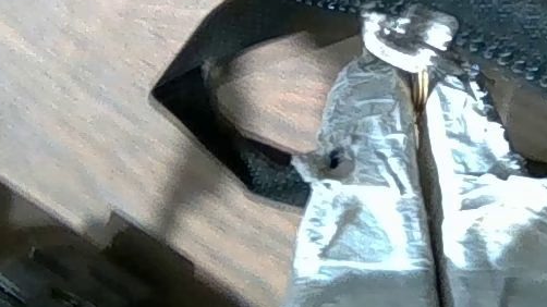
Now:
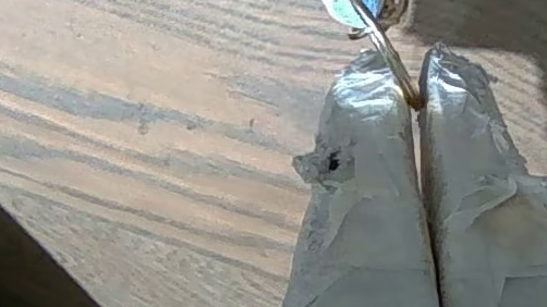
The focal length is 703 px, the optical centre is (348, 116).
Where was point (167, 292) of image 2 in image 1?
out of view
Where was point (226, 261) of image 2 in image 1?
out of view
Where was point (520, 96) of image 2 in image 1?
out of view
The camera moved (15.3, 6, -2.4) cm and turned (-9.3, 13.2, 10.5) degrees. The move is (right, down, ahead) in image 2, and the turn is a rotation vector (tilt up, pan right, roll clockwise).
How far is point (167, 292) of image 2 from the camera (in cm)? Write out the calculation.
In image 1: out of view, so can't triangulate
Depth ~ 41.1 cm
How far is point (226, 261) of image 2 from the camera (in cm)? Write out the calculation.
In image 1: out of view, so can't triangulate
Depth ~ 39.0 cm
